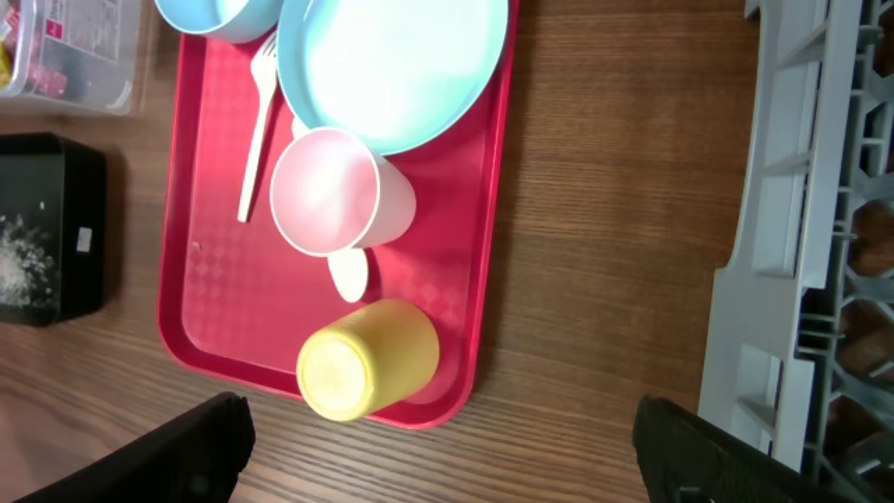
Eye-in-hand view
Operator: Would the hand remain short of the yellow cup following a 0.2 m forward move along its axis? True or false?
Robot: False.
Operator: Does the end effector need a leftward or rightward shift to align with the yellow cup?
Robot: Left.
